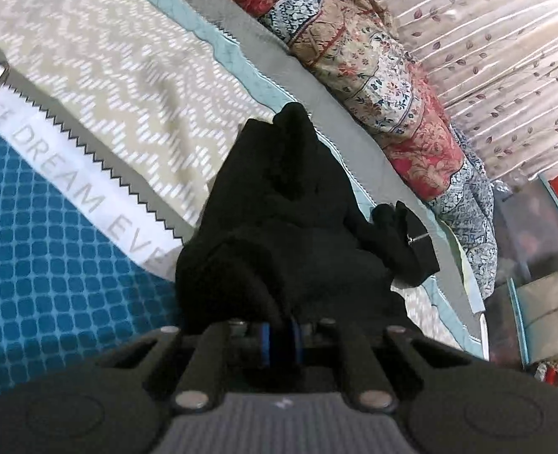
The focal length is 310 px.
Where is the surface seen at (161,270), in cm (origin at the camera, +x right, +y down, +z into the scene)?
(-8.6, 3.1, 21.4)

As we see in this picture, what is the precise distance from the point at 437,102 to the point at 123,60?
93.6cm

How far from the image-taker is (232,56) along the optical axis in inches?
17.45

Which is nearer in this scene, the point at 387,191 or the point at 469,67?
the point at 387,191

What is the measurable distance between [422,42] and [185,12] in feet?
3.674

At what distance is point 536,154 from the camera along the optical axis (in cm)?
120.9

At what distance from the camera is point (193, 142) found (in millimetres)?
274

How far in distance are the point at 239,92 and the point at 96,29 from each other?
0.219 metres

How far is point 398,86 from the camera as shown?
0.667 metres

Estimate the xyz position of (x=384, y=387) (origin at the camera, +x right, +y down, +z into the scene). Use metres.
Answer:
(0.024, 0.036, 0.061)

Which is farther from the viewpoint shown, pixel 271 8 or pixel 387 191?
pixel 387 191

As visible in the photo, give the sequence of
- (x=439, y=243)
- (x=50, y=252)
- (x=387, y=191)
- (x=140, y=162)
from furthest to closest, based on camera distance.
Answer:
(x=439, y=243)
(x=387, y=191)
(x=140, y=162)
(x=50, y=252)

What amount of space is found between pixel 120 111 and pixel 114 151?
0.156ft

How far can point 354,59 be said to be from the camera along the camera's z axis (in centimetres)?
60.7

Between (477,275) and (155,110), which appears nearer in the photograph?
(155,110)

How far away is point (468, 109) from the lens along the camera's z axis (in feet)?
4.013

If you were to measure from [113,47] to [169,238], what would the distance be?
0.761ft

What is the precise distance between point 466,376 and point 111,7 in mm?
475

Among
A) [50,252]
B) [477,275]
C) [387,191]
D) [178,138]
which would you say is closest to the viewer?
[50,252]

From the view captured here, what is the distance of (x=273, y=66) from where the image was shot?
1.719 ft

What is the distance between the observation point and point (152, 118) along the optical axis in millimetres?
264

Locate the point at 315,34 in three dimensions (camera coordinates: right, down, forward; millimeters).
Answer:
(75, -411, 569)

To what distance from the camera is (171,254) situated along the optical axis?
0.742 ft
